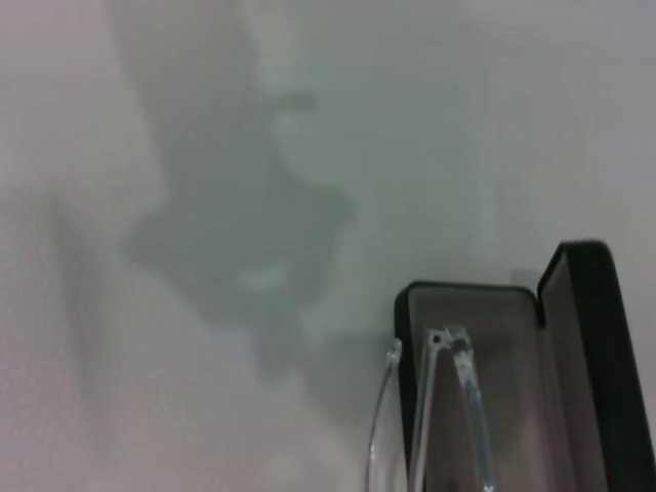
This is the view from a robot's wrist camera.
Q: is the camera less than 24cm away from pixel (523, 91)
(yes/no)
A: no
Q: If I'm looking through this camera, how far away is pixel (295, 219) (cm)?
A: 27.5
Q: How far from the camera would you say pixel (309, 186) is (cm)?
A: 28.2
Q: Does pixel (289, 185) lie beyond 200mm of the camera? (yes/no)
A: yes
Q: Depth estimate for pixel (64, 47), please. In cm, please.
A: 27.0
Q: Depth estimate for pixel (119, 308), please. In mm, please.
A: 248
